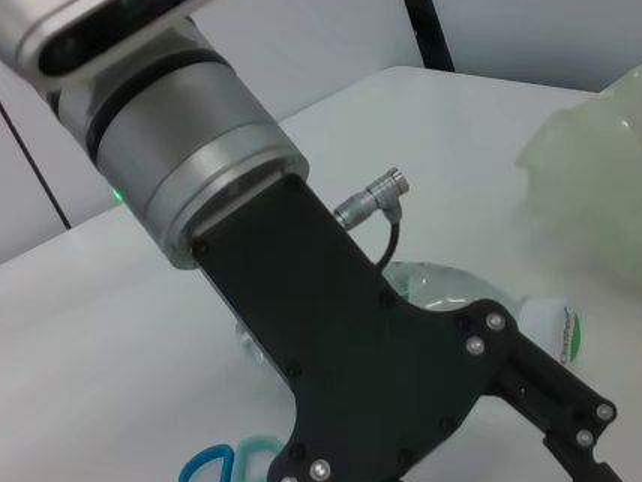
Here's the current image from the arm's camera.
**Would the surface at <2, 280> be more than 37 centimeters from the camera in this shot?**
Yes.

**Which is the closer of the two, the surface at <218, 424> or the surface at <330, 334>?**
The surface at <330, 334>.

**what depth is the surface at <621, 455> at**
35.4 centimeters.

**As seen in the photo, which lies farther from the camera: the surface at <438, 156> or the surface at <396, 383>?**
The surface at <438, 156>.

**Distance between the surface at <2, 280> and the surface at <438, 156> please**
38.4 centimeters.

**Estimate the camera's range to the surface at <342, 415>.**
24.1 centimeters.

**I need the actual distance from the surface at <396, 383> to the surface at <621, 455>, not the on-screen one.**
15.7 centimeters.

